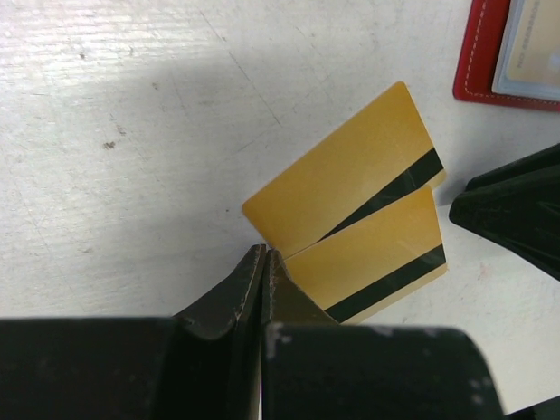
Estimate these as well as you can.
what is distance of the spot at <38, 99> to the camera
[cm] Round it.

11 cm

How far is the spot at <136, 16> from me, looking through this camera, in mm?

113 mm

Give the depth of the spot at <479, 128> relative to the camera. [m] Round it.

0.17 m

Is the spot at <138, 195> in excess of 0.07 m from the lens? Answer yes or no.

Yes

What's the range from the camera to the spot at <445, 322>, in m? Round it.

0.20 m

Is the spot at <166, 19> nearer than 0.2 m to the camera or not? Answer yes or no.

Yes

